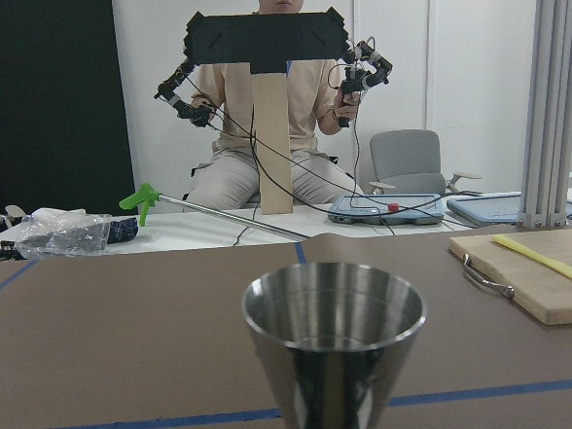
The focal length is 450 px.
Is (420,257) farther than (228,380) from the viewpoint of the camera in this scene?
Yes

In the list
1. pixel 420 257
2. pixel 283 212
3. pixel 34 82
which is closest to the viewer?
pixel 420 257

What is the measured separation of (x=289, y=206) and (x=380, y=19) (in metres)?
1.642

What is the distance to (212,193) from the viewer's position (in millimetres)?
1483

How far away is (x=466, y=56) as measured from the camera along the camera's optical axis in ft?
8.413

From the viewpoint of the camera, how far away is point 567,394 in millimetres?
328

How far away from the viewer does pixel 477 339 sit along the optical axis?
411 mm

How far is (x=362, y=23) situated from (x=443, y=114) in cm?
69.8

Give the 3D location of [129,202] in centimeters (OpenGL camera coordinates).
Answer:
(-43.8, 3.3, -128.2)

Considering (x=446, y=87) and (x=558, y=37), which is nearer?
(x=558, y=37)

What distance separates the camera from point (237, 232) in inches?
45.37

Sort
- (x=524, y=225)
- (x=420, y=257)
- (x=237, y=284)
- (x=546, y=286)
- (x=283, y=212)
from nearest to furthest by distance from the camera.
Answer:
(x=546, y=286) < (x=237, y=284) < (x=420, y=257) < (x=524, y=225) < (x=283, y=212)

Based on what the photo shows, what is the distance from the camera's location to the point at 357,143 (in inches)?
103.28

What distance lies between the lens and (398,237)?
2.328 feet

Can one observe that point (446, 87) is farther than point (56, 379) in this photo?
Yes

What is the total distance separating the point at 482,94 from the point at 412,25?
58.1 cm

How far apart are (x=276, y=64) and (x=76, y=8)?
1538mm

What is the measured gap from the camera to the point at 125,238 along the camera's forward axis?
111.8 centimetres

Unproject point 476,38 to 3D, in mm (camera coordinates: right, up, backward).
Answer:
(1078, 998, -2546)

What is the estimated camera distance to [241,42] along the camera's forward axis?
3.961ft

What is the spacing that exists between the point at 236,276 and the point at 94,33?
213.7cm

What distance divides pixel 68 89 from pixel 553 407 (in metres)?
2.486

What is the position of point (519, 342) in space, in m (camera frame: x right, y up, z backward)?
(0.210, -0.115, -0.400)
